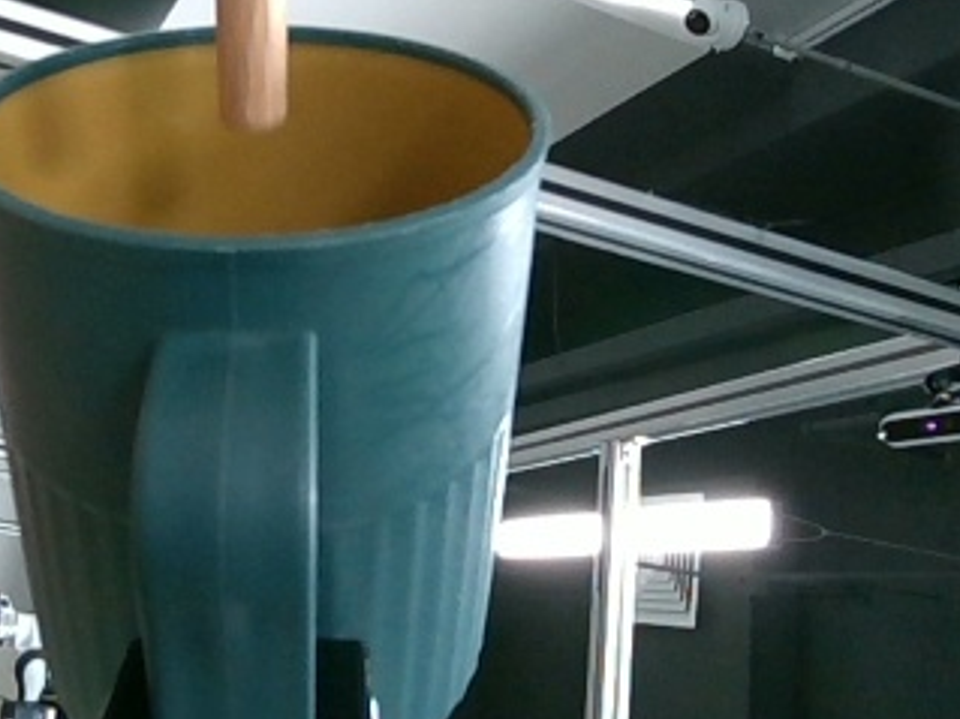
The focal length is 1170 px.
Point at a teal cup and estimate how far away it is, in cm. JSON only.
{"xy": [254, 332], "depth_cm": 11.8}
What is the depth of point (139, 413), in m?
0.124
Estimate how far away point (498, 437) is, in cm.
14.6
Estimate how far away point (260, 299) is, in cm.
11.6
